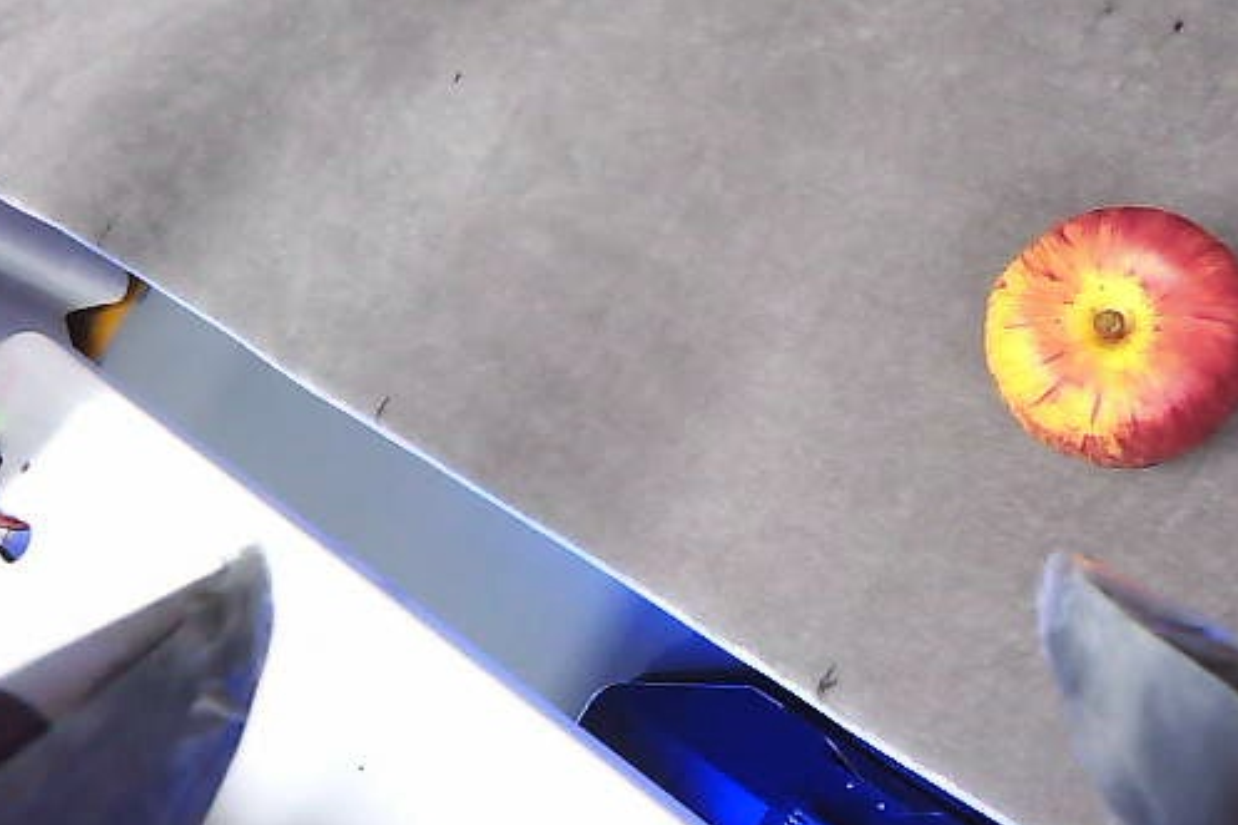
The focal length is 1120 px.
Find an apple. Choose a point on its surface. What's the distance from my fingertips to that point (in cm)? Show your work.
Where the fingertips would meet: at (664, 586), depth ≈ 13.4 cm
Apple: at (1124, 330), depth ≈ 29.5 cm
Forward = object depth − fingertip depth = 29.5 − 13.4 = 16.1 cm
Right of the fingertips ≈ 12.0 cm
Down from the fingertips ≈ -3.6 cm
Straight-line distance = √(forward² + right² + down²) = √(16.1² + 12.0² + (-3.6)²) = 20.4 cm
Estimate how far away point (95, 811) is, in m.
0.10
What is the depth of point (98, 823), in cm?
9.5
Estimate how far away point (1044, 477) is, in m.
0.35
